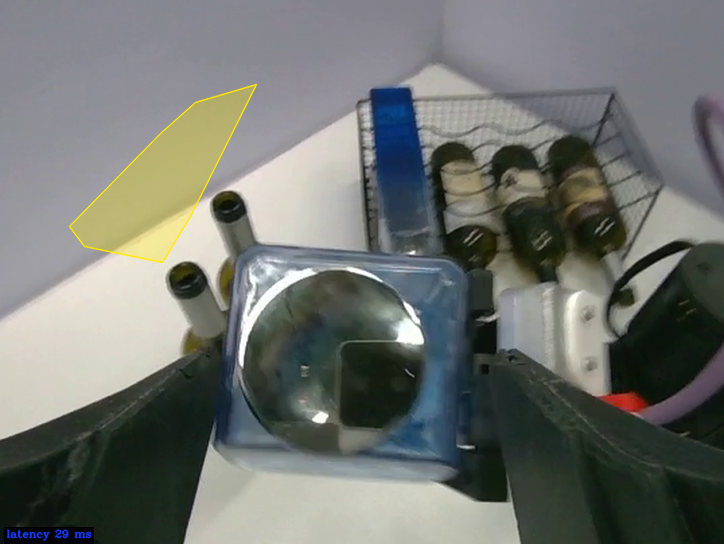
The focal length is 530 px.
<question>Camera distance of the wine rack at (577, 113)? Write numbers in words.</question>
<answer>ninety-one centimetres</answer>
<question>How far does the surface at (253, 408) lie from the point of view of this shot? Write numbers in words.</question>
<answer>thirteen centimetres</answer>
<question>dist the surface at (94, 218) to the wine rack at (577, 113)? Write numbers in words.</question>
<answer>seventy-nine centimetres</answer>
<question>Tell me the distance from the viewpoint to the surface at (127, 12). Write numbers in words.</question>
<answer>sixty-three centimetres</answer>
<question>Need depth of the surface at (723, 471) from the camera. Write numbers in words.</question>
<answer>six centimetres</answer>
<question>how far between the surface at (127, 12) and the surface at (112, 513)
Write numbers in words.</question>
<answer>sixty-eight centimetres</answer>
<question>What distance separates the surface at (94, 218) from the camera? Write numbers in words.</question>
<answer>seventy-five centimetres</answer>
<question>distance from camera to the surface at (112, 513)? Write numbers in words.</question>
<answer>nine centimetres</answer>
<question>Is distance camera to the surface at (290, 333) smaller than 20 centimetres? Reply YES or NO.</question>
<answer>YES</answer>
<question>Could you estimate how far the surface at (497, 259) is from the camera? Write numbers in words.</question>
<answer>seventy-six centimetres</answer>
